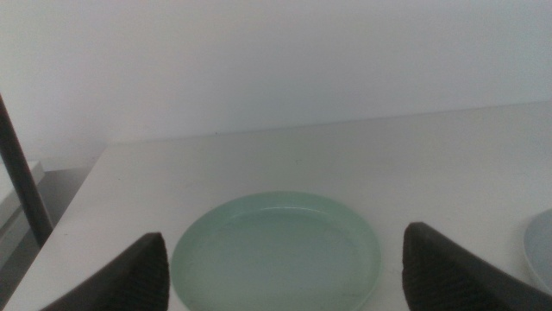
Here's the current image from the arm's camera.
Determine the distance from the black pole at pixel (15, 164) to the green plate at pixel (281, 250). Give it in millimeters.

284mm.

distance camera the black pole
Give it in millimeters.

400mm.

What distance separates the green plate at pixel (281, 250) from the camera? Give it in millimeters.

378mm.

